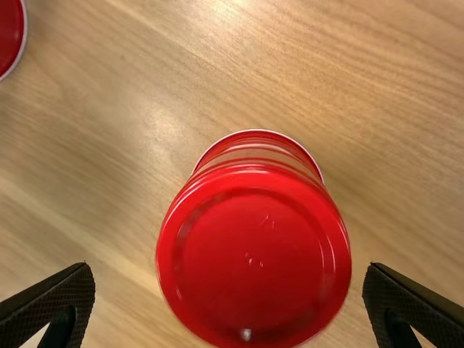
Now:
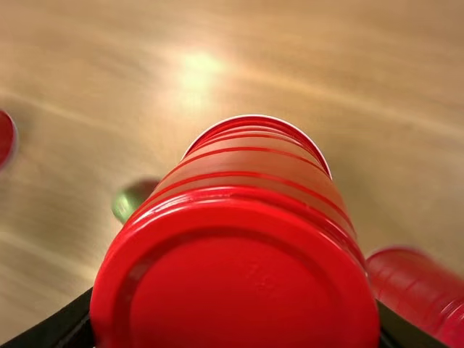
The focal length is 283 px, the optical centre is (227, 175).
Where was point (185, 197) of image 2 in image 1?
moved
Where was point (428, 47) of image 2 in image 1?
out of view
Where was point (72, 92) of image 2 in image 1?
out of view
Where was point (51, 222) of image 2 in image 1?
[73, 180]
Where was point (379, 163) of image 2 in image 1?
out of view
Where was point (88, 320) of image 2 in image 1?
on the gripper
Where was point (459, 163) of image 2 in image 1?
out of view
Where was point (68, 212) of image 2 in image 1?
[100, 171]
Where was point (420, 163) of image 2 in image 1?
out of view
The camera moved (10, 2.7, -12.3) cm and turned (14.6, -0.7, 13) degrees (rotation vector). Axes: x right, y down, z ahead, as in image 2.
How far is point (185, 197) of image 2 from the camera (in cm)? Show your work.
Match in image 1: it moved, so can't triangulate
Depth ≈ 5.9 cm
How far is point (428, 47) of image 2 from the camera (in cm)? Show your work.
Match in image 1: out of view, so can't triangulate
Depth ≈ 29.8 cm
